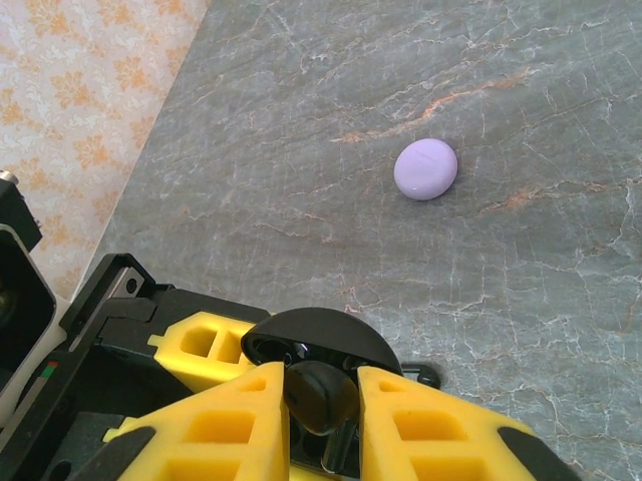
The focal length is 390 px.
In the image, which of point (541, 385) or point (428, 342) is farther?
point (428, 342)

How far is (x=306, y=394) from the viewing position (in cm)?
8.4

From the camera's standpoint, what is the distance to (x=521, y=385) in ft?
0.785

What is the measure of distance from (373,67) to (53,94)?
1.580 ft

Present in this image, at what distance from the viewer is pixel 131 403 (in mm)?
136

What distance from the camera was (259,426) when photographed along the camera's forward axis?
0.064m

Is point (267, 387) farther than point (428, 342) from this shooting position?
No

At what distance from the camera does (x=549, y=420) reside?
0.226m

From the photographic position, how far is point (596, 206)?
9.70 inches

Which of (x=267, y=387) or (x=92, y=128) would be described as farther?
(x=92, y=128)

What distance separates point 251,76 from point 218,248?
229 millimetres

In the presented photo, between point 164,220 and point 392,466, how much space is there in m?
0.506

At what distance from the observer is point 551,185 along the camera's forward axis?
0.265m

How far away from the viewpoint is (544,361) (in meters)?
0.237

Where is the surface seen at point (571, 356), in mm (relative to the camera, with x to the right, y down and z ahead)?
(146, 70, 230)

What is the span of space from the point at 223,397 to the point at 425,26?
0.390m

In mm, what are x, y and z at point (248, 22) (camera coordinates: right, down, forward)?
(-108, -302, 546)

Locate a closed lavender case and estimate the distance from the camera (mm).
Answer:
[426,168], 297 mm
